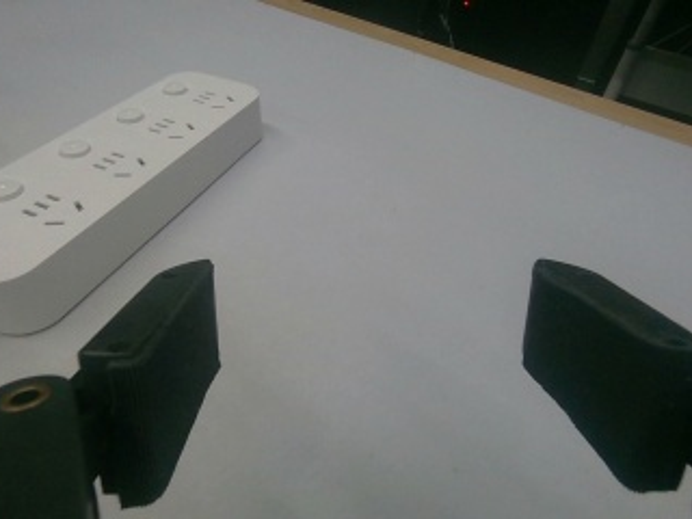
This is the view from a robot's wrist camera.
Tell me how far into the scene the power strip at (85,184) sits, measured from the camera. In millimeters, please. 215 mm.
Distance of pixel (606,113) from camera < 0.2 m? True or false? False.
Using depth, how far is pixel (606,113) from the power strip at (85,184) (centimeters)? 40.8 cm.
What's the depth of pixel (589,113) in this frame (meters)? 0.408 m.
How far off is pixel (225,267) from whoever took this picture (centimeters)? 23.0 cm.
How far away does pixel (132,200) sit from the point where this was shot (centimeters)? 21.6 cm.
